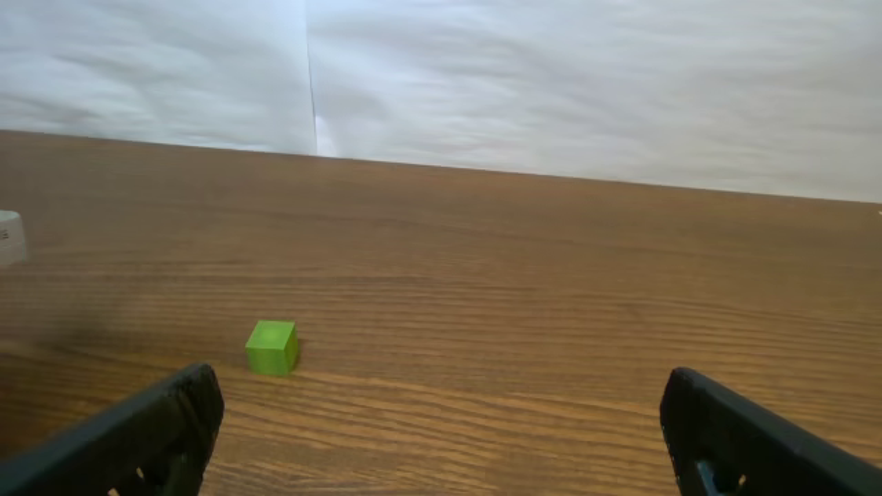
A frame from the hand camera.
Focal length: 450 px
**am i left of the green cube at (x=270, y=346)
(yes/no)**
No

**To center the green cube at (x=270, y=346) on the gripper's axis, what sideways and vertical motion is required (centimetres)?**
You'd move 11.7 centimetres to the left and 12.6 centimetres down.

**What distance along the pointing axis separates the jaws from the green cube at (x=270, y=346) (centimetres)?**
16.3 centimetres more.

